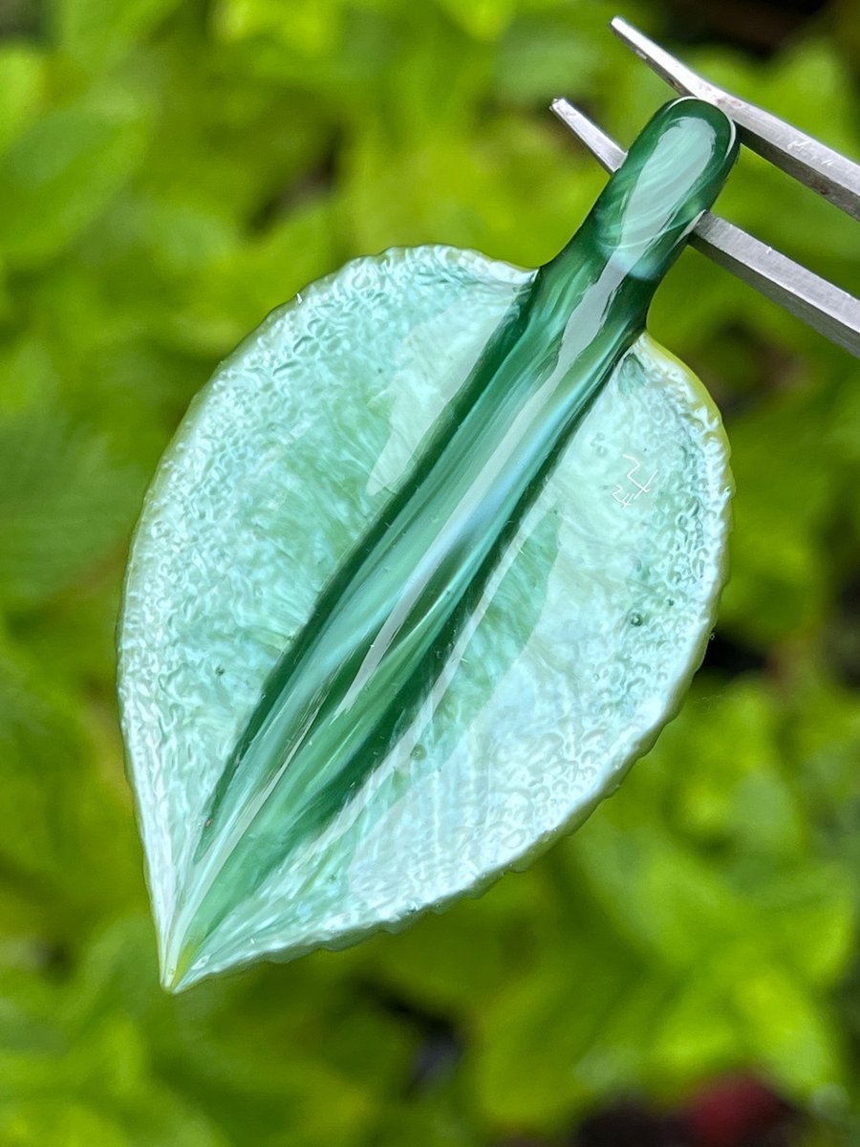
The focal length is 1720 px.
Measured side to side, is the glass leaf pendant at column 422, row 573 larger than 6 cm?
no
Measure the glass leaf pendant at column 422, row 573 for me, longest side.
~5.4 cm
